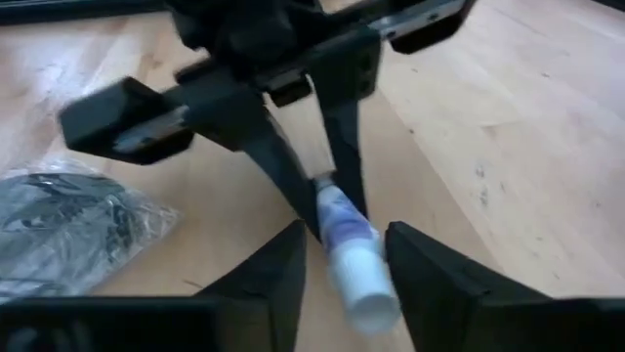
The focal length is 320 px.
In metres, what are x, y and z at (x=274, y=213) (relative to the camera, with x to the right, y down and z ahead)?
(-0.019, 0.018, 0.159)

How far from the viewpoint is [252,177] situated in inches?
7.02

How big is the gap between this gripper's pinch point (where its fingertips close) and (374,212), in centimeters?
5.3

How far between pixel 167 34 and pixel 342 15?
0.276 m

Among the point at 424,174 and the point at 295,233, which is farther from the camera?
the point at 424,174

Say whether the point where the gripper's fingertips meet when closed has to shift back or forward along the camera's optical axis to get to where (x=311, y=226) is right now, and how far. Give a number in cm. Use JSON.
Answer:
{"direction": "forward", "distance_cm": 2.2}

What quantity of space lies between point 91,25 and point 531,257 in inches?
18.17

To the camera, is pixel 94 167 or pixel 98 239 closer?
pixel 98 239

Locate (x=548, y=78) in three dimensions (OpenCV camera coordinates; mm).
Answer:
(185, -78, 248)

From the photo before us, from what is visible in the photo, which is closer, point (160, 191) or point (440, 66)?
point (160, 191)

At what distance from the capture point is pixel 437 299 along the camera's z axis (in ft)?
0.233

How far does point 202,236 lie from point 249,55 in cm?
8.5

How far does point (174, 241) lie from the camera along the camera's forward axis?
0.490ft

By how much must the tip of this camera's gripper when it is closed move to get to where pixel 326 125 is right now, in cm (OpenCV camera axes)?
(-0.5, -3.9, 1.7)

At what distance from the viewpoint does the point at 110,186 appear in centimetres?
16.9

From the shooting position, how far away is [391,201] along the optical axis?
163 millimetres

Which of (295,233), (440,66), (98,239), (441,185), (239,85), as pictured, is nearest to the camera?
(295,233)

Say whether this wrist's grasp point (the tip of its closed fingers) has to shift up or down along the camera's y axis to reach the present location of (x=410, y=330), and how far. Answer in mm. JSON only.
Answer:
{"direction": "down", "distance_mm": 23}

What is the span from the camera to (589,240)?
0.143m

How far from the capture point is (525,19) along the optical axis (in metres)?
0.341

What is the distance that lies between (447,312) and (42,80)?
348 mm

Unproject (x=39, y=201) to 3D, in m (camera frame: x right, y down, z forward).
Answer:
(-0.138, 0.012, 0.159)

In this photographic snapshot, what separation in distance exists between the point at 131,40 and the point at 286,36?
28.3cm

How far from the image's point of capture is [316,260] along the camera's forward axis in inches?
5.50

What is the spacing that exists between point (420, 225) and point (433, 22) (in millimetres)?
97

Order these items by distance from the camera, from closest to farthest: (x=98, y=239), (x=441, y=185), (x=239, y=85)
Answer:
(x=239, y=85) → (x=98, y=239) → (x=441, y=185)

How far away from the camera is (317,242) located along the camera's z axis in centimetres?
14.6
